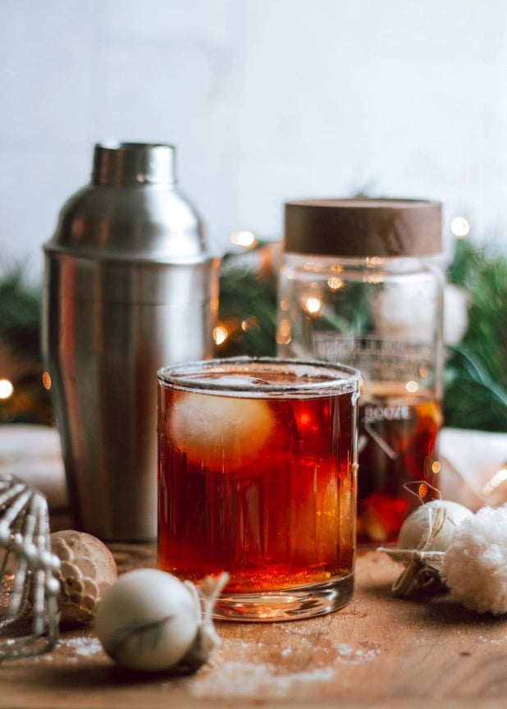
Input: For the stainless steel cocktail shaker at pixel <121, 330> and the red cocktail drink at pixel <259, 483>, whose distance to the camera is larger?
Output: The stainless steel cocktail shaker
Input: Which of the twine-wrapped ornament at pixel <425, 546> and the snowy white ornament at pixel <158, 621> is at the greater distance from the camera?
Output: The twine-wrapped ornament
Input: At what distance from the camera does the point at <128, 163> appear? Report lengths in inches.
Output: 29 inches
Input: Figure out whether the glass mason jar at pixel <375, 334> or the point at <247, 414> is nearer the camera.
Output: The point at <247, 414>
Input: How far does the twine-wrapped ornament at pixel <425, 546> sit from the red cocktail drink at pixel <259, 483>? Report lengths in inches.
Output: 4 inches
